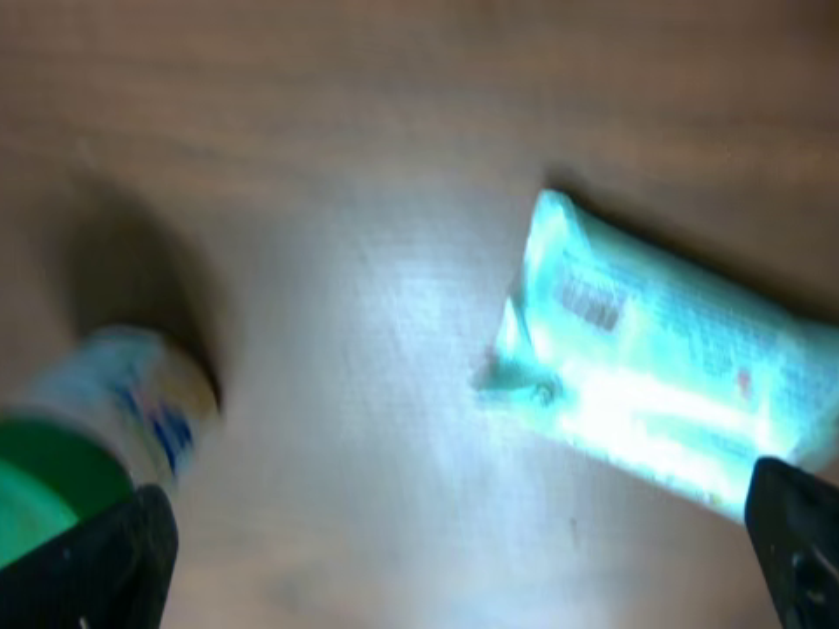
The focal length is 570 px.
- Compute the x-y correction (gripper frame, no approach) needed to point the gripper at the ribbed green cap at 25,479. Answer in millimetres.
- The gripper should go 129 mm to the left and 47 mm down.
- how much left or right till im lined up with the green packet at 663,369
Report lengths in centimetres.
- I'd say 7.3 cm to the right.
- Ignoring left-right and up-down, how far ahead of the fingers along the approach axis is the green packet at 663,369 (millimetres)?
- 94 mm in the pointing direction.
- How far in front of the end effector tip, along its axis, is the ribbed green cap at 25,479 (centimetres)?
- 6.3 cm along the approach axis.
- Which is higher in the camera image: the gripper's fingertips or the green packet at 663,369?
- The green packet at 663,369 is higher in the camera image.
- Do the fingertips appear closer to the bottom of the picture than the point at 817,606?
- No.
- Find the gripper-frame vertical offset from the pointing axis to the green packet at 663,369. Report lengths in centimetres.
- The up/down move of the end effector in its own frame that lines it up with the green packet at 663,369 is 2.5 cm down.
